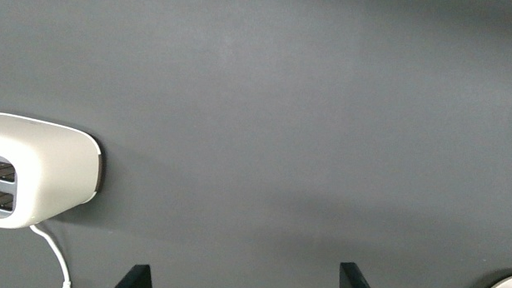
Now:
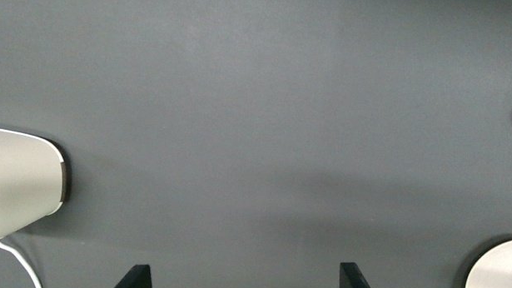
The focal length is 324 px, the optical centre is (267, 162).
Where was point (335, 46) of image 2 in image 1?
[356, 59]
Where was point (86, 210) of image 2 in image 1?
[117, 200]
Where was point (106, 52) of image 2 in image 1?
[147, 56]
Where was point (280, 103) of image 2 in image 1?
[304, 109]
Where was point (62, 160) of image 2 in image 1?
[99, 152]
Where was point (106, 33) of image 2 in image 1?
[148, 39]
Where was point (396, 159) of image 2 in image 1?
[408, 165]
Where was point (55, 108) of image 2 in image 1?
[96, 105]
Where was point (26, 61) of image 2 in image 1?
[73, 61]
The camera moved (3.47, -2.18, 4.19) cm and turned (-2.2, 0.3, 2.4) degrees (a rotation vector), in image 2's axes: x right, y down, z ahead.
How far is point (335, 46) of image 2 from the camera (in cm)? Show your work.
In image 1: (356, 59)
Lens distortion: small
Corrected for the turn = (356, 59) rotated by (2.2, -0.3, -2.4) degrees = (351, 42)
Parallax in x = 351 - 335 = 16 px
Pixels from centre = 351 - 267 = 84 px
Depth = (focal length × move right - pixels from centre × move ahead) / parallax = (324 × 3.47 - 84 × 4.19) / 16 = (1124.28 - 351.96) / 16 = 772.32 / 16 = 48.3 cm
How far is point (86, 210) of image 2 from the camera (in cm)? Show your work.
In image 1: (117, 200)
Lens distortion: small
Corrected for the turn = (117, 200) rotated by (2.2, -0.3, -2.4) degrees = (117, 194)
Parallax in x = 117 - 86 = 31 px
Pixels from centre = 117 - 267 = -150 px
Depth = (focal length × move right - pixels from centre × move ahead) / parallax = (324 × 3.47 - (-150) × 4.19) / 31 = (1124.28 - (-628.5)) / 31 = 1752.78 / 31 = 56.5 cm
